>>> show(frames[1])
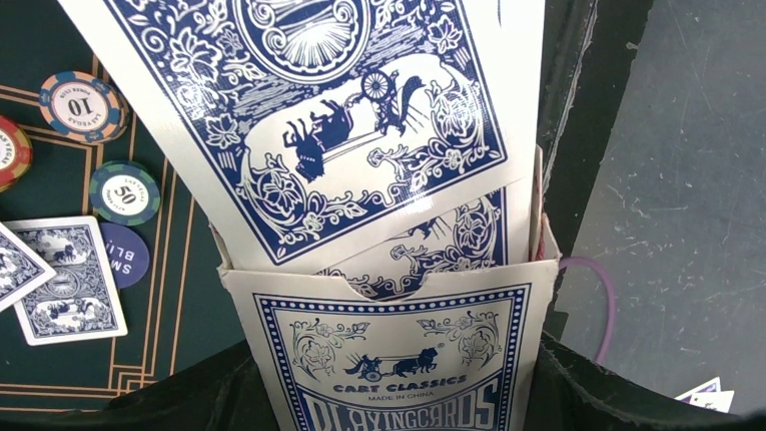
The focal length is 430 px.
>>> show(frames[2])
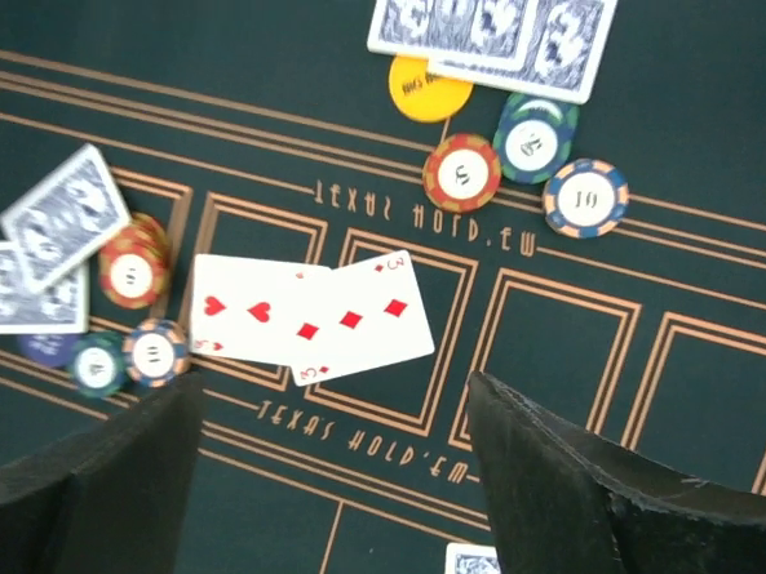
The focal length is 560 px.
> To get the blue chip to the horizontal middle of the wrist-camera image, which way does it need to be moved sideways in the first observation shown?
right
